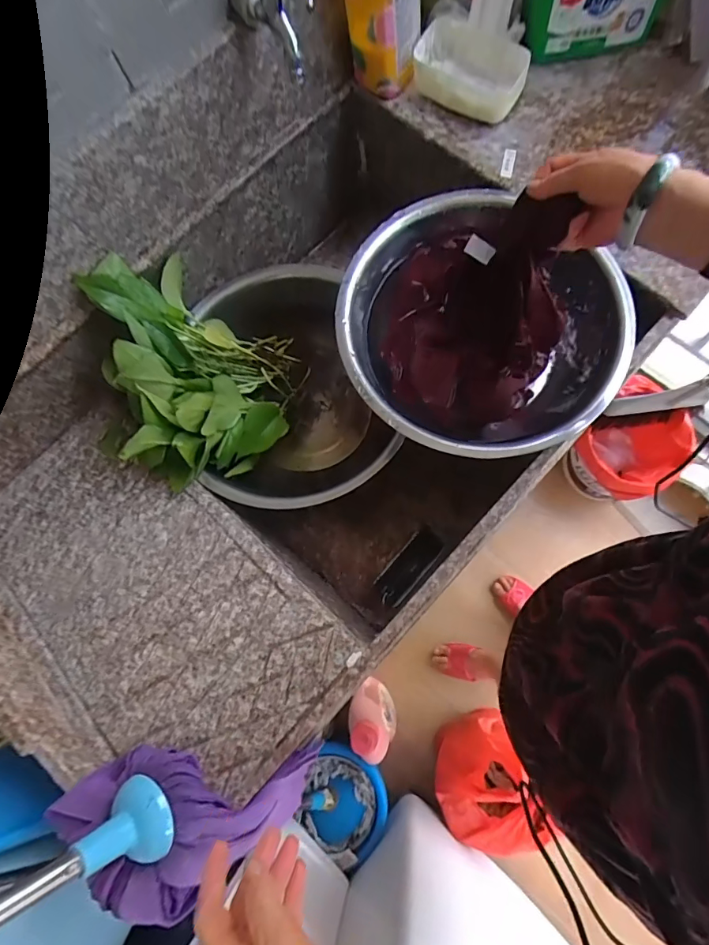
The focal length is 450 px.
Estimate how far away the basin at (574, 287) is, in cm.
59.0
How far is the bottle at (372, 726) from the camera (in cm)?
106.9
